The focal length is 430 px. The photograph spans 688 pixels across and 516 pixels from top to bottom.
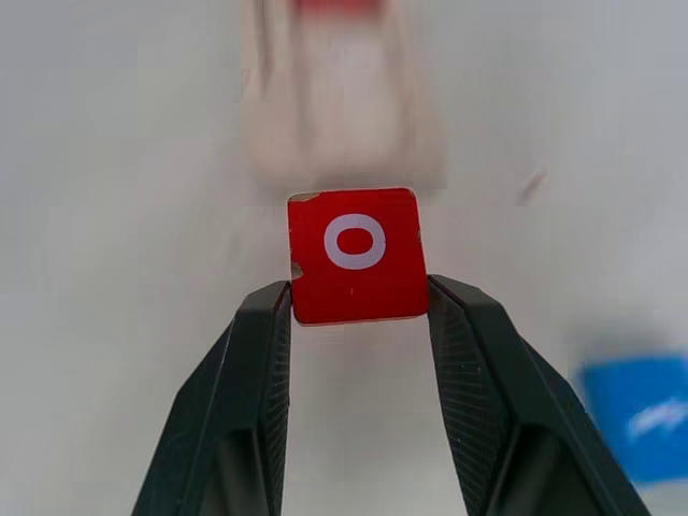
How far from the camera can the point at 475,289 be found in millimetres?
88

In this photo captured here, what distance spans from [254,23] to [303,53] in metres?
0.021

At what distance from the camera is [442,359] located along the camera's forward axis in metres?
0.088

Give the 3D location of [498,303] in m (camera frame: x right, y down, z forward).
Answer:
(0.029, 0.008, 0.076)

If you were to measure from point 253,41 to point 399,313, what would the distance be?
0.109m

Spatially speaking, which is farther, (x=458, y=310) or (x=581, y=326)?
(x=581, y=326)

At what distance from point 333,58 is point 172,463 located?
13.3 centimetres

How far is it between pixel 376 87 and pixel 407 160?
0.097ft

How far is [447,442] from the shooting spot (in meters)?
0.087

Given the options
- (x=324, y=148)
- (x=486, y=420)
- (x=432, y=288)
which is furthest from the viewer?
(x=324, y=148)

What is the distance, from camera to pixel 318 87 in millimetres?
142

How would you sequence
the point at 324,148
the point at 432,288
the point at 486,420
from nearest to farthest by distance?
the point at 486,420 < the point at 432,288 < the point at 324,148

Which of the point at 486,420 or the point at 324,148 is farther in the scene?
the point at 324,148

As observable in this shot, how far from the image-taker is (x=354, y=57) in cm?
14.6

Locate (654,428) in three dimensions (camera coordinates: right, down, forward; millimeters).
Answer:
(82, 44, 108)

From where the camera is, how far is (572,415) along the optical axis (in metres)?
0.060

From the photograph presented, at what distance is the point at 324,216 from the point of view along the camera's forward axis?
10.2cm

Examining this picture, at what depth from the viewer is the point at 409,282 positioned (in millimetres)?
97

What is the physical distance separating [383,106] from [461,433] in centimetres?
10.5

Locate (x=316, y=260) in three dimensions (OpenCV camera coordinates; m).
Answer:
(-0.005, 0.001, 0.098)

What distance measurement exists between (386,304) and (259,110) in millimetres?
80

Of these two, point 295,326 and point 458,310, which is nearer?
point 458,310

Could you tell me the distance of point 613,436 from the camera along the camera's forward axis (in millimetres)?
108
